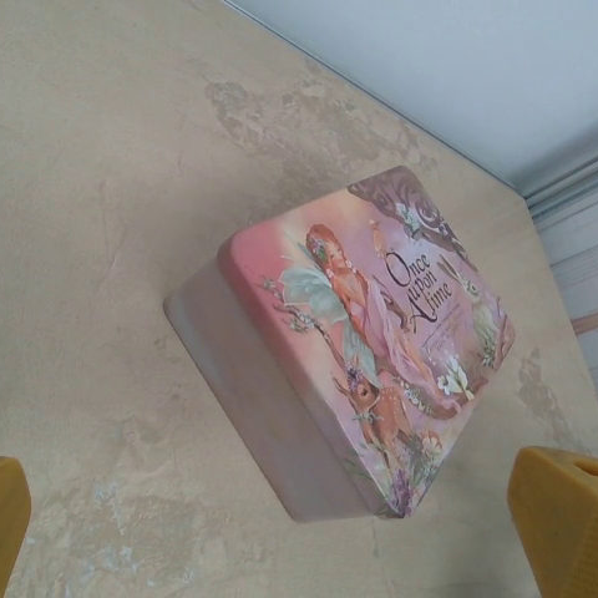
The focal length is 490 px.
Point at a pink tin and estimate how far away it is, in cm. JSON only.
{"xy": [345, 333], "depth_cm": 28.2}
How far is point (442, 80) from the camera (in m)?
0.732
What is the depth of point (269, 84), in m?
0.504
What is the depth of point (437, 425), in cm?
30.2
